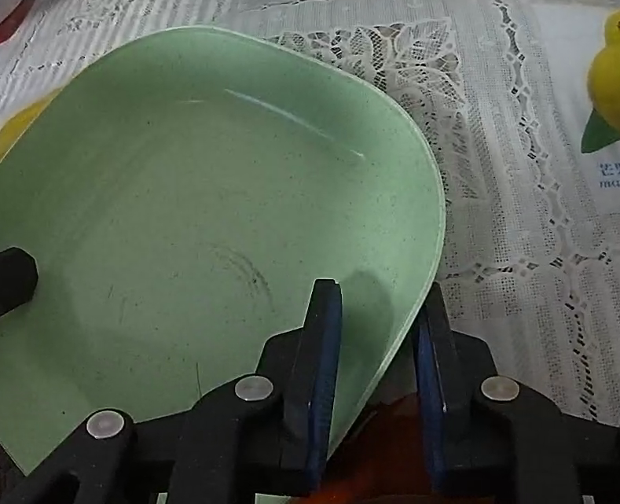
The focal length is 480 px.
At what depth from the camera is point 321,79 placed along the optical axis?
5.46 inches

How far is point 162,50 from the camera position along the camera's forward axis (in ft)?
0.510

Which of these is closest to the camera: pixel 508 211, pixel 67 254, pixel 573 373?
pixel 573 373

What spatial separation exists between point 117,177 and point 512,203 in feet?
0.444

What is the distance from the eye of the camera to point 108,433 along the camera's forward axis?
0.239 ft

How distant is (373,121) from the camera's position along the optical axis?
0.440 feet

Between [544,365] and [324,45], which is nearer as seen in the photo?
[544,365]

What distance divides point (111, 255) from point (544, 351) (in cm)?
13.8

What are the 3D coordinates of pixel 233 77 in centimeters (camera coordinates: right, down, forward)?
(-2.8, -6.0, 16.0)

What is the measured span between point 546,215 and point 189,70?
130mm

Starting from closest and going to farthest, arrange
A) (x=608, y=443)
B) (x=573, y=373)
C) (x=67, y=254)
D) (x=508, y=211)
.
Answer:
(x=608, y=443) < (x=573, y=373) < (x=508, y=211) < (x=67, y=254)

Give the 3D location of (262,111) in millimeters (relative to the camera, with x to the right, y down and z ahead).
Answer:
(-17, -48, 163)

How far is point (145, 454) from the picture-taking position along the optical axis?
7.3 cm

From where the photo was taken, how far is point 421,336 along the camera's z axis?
9.7 cm

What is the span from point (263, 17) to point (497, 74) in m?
0.101

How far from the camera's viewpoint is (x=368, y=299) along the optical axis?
0.437 ft

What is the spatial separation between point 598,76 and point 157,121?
6.54 inches

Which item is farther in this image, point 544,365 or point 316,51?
point 316,51

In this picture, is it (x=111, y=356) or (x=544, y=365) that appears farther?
(x=111, y=356)

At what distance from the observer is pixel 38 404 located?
14.2 centimetres

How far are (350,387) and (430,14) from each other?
5.68 inches

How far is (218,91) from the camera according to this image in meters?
0.166

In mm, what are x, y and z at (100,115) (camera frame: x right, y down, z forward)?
(-78, -47, 162)
